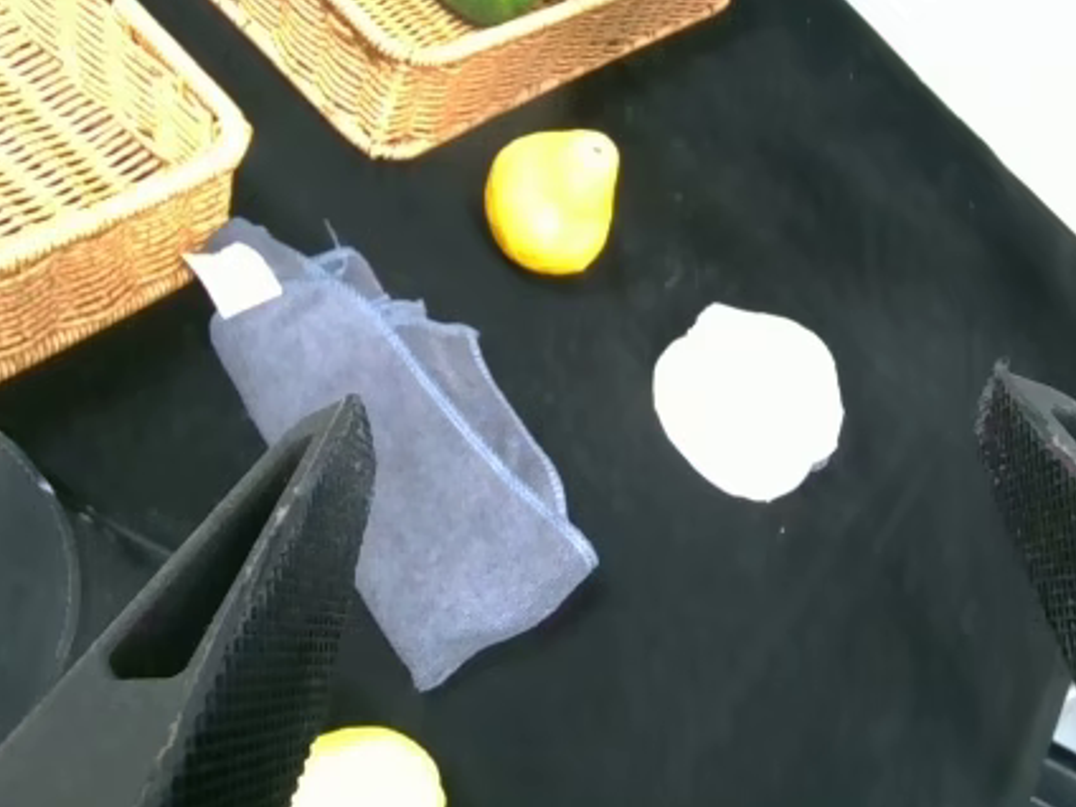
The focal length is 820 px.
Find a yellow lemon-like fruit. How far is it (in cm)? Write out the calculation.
Pixel: (554, 173)
Edges: (551, 133), (551, 275)
Apparent span = 275 − 133 = 142 px
Actual span ≈ 7.1 cm
Depth = focal length × actual span / apparent span = 820 × 7.1 / 142 = 41.0 cm
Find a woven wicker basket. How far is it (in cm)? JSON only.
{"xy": [29, 138], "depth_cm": 34.2}
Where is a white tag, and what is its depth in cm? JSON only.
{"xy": [232, 272], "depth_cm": 33.1}
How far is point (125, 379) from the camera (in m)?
0.321
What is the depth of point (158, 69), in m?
0.325
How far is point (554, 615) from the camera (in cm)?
35.2
